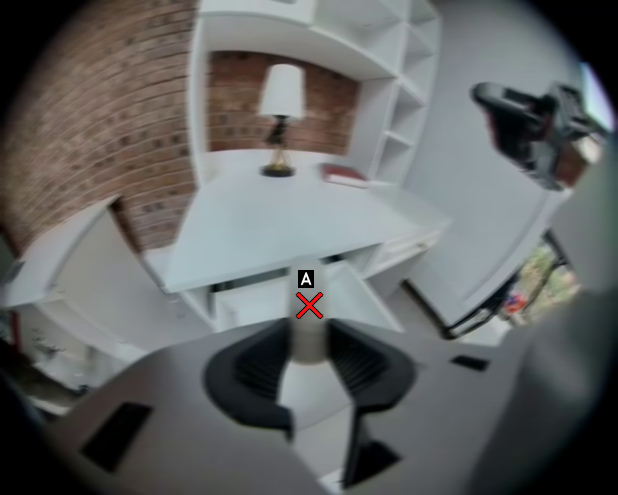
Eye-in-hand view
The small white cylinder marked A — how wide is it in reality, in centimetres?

~3.2 centimeters.

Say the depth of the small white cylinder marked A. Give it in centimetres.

~11.0 centimeters.

